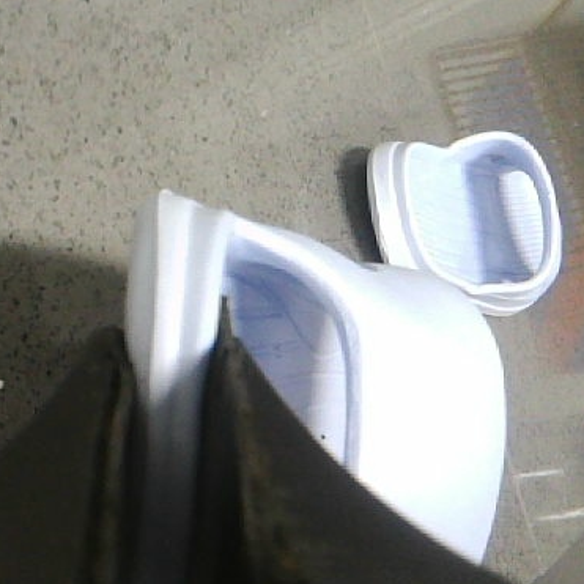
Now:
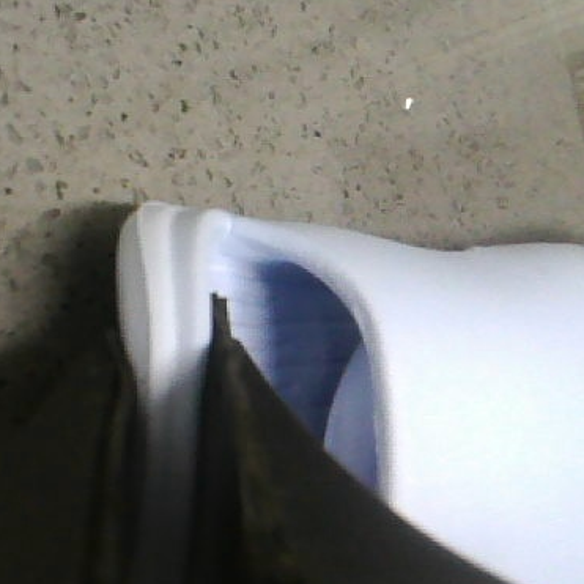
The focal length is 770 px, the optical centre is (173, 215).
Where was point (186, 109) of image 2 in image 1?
[121, 131]
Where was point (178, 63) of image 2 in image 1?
[113, 104]
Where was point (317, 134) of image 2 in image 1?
[204, 139]
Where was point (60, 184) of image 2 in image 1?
[57, 182]
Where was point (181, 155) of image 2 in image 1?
[122, 160]
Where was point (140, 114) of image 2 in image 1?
[95, 137]
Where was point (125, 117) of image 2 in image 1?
[87, 140]
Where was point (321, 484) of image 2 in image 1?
on the gripper
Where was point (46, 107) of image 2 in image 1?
[43, 139]
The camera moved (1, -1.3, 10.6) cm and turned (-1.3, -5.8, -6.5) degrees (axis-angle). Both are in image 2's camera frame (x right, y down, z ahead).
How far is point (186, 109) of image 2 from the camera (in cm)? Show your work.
In image 1: (121, 131)
Lens distortion: small
Corrected for the turn = (121, 131) rotated by (1.3, 5.8, 6.5) degrees = (210, 112)
Shift in x = 210 - 186 = 24 px
Pixels from centre = 210 - 173 = 37 px
Depth = (focal length * move right - pixels from centre * move ahead) / shift = (770 * 1 - 37 * 10.6) / 24 = (770 - 392.2) / 24 = 377.8 / 24 = 15.7 cm
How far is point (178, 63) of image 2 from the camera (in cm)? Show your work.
In image 1: (113, 104)
Lens distortion: small
Corrected for the turn = (113, 104) rotated by (1.3, 5.8, 6.5) degrees = (205, 85)
Shift in x = 205 - 178 = 27 px
Pixels from centre = 205 - 173 = 32 px
Depth = (focal length * move right - pixels from centre * move ahead) / shift = (770 * 1 - 32 * 10.6) / 27 = (770 - 339.2) / 27 = 430.8 / 27 = 16.0 cm
